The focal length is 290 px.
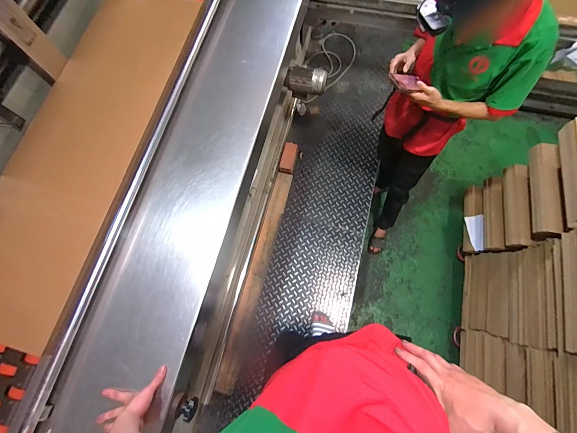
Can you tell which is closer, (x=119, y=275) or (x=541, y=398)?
(x=119, y=275)

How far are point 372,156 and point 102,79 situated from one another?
4.634 feet

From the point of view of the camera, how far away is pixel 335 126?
6.123 feet

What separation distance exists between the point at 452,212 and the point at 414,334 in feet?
3.272

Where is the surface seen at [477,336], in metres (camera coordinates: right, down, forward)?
(0.993, 0.633, 1.528)

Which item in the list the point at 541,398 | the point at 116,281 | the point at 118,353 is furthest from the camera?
the point at 541,398

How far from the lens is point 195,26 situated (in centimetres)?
103.8

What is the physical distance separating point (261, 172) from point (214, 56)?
2.149 ft

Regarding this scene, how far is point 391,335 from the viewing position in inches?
24.34

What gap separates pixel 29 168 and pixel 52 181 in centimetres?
7.3

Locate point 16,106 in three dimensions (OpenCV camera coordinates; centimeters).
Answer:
(-98.2, -39.9, 105.0)

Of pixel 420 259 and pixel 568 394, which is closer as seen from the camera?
pixel 568 394

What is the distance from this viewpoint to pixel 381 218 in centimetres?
188.2

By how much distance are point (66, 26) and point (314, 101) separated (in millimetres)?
1308

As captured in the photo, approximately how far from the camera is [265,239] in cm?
160.7

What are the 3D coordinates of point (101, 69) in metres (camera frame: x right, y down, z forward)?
(-0.700, -0.551, 1.088)

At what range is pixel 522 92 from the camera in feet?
3.062

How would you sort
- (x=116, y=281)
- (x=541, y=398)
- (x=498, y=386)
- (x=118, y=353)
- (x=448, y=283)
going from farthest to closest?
(x=448, y=283)
(x=498, y=386)
(x=541, y=398)
(x=116, y=281)
(x=118, y=353)

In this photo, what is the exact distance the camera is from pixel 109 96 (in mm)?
1115

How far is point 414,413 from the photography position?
390 mm

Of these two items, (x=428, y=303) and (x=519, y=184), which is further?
(x=428, y=303)

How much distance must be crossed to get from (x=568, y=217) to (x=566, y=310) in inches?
13.35

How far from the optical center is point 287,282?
156.8 cm
